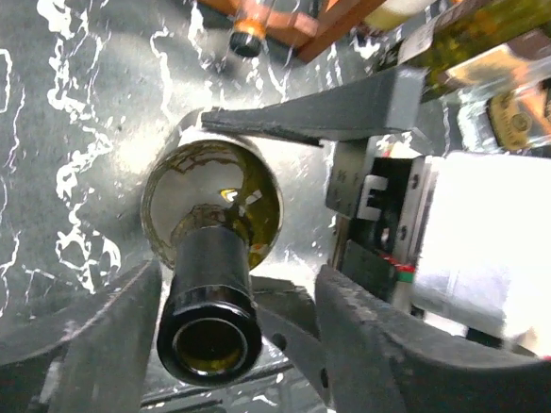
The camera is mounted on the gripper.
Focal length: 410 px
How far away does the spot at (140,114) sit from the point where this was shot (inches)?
Roughly 14.6 inches from the viewpoint.
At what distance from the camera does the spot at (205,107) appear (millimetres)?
About 383 millimetres.
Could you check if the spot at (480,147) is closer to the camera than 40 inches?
yes
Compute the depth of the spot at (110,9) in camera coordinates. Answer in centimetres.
It's roughly 36.3 centimetres from the lens.
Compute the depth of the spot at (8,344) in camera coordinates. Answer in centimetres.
Maybe 6.7 centimetres.
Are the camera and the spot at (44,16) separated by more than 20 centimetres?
yes
